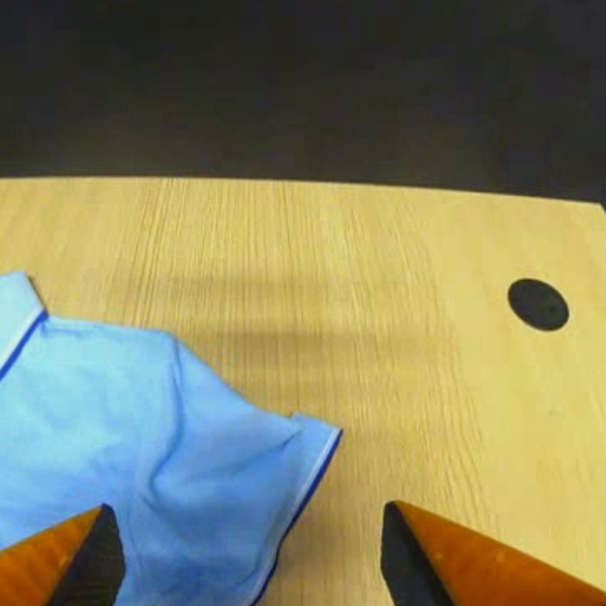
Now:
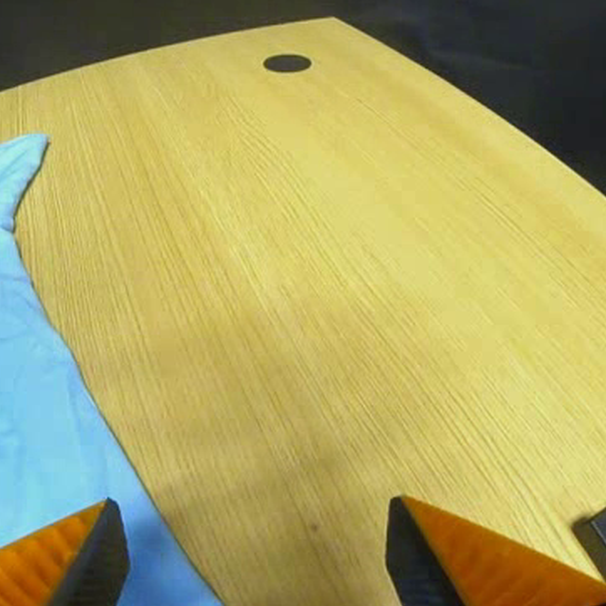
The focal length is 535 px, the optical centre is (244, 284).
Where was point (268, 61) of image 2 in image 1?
[511, 281]
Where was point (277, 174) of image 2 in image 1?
hidden
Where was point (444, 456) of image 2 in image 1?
out of view
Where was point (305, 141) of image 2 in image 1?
[532, 490]
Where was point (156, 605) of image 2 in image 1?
out of view
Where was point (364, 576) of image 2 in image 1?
out of view
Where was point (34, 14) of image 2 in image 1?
[220, 92]
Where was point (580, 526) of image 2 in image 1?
out of view
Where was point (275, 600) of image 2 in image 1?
out of view
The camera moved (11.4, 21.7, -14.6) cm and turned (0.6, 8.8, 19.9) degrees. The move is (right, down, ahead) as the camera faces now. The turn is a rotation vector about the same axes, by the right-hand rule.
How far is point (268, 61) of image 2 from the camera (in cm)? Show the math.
In image 1: (511, 281)
Lens distortion: too large to triangulate
Estimated depth ≈ 55.5 cm
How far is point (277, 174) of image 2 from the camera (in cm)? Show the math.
In image 1: hidden, so can't triangulate
Estimated depth ≈ 40.1 cm
